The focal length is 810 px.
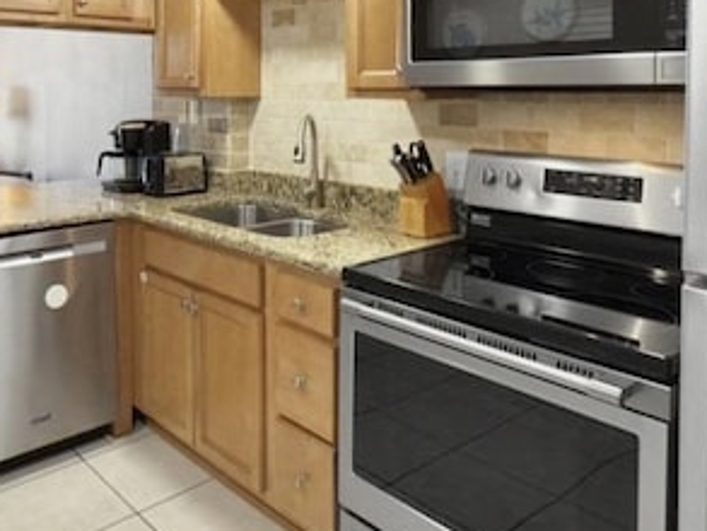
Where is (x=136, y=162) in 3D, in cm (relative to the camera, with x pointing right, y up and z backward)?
(-96, 45, -358)

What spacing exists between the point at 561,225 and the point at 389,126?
860 millimetres

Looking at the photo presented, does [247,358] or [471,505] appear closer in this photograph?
[471,505]

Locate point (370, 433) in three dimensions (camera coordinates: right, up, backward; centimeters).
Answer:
(4, -42, -201)

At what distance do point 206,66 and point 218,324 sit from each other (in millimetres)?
1208

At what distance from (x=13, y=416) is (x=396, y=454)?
1618 mm

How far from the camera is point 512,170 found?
239 cm

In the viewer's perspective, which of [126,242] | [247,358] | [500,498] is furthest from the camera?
[126,242]

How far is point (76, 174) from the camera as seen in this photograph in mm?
5655

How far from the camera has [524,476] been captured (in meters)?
1.64

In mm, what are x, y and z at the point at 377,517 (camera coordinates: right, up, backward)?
(59, -626, -1970)

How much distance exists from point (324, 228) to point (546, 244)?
2.98ft

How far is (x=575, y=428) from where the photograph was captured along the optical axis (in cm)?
154

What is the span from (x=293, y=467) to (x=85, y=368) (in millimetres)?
1078

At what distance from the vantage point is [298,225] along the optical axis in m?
3.02

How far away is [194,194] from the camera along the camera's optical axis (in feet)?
11.7

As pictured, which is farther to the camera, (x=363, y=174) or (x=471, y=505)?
(x=363, y=174)

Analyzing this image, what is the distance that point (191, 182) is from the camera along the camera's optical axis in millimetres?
3562

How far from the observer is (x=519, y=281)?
2.01 meters

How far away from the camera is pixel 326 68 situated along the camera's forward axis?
3186 mm

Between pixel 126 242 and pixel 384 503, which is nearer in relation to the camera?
pixel 384 503

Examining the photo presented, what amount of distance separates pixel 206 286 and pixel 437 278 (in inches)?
41.7

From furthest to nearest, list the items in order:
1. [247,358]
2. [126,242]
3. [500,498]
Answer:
1. [126,242]
2. [247,358]
3. [500,498]
